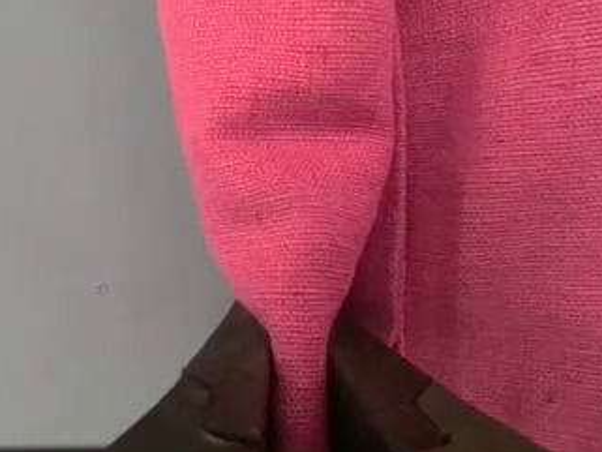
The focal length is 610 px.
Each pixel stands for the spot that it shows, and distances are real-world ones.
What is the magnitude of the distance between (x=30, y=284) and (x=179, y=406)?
0.095m

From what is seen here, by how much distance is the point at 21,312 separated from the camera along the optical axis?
0.147m

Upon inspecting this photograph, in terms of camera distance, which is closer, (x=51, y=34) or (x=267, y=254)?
(x=267, y=254)

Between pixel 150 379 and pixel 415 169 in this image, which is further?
pixel 150 379

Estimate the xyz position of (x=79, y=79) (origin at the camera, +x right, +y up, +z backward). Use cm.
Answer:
(-4.9, 3.2, -13.0)

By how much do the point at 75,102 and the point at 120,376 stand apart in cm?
6.3

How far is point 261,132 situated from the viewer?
0.317 ft

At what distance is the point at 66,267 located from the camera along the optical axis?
0.458 feet

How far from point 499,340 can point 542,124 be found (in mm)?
36

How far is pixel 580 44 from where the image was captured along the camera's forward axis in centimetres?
9.5

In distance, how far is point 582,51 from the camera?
95mm

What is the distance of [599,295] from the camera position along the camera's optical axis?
100mm

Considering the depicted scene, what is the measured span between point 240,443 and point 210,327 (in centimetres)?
7.0

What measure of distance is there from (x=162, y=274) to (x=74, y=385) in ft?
0.132

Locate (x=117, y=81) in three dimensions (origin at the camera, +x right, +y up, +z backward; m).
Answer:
(-0.039, 0.031, -0.127)

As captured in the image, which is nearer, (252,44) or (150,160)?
(252,44)

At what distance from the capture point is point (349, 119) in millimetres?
97

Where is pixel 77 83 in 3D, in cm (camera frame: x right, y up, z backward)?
(-5.0, 3.2, -13.1)

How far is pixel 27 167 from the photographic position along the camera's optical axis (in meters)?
0.139

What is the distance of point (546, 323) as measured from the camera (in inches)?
4.06
